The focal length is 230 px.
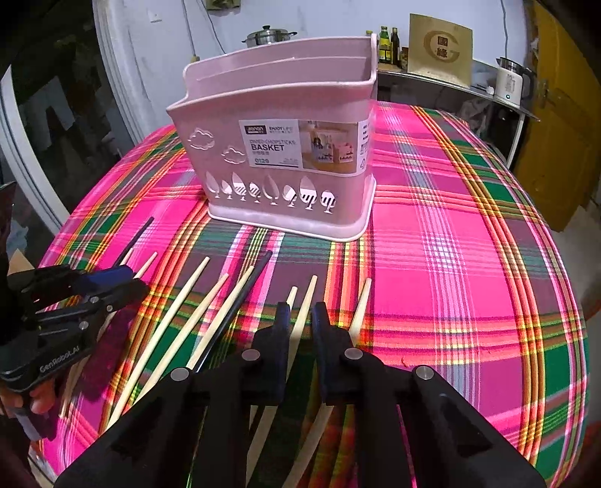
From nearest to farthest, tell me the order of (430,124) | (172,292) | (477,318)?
(477,318) < (172,292) < (430,124)

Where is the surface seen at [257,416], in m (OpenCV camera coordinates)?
(-0.022, 0.087, 0.099)

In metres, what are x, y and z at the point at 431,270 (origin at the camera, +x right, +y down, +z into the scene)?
(0.091, 0.013, 0.140)

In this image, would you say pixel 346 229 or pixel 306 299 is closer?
pixel 306 299

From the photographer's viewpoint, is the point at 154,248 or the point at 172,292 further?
the point at 154,248

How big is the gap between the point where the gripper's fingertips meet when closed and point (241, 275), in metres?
0.055

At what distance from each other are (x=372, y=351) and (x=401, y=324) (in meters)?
0.024

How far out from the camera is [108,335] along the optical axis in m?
0.135

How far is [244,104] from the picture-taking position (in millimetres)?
109

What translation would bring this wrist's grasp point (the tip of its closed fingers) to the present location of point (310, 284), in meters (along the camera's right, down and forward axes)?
(0.006, -0.016, 0.018)

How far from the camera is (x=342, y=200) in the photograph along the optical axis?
0.475 feet

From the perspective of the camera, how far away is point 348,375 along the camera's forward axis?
0.070 metres

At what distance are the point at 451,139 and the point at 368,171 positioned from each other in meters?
0.259

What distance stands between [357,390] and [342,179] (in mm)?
112

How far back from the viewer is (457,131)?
0.294 meters

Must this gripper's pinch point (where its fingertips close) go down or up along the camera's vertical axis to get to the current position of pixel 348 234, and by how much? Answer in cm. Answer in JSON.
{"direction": "up", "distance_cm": 4.9}

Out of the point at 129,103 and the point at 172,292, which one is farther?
the point at 129,103

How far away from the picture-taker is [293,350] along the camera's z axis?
0.122 meters

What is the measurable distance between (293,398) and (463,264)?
0.477ft

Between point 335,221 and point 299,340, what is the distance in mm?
84

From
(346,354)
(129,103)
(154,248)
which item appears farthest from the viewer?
(129,103)

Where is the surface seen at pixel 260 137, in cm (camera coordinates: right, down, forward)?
(-2.3, -6.9, 12.6)

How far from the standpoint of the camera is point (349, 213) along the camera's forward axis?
154 mm

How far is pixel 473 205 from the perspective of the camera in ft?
0.573

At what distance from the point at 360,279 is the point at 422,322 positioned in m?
0.049

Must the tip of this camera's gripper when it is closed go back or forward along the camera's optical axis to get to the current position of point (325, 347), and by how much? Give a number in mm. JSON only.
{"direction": "back", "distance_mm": 45}

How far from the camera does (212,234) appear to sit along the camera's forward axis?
0.617 ft
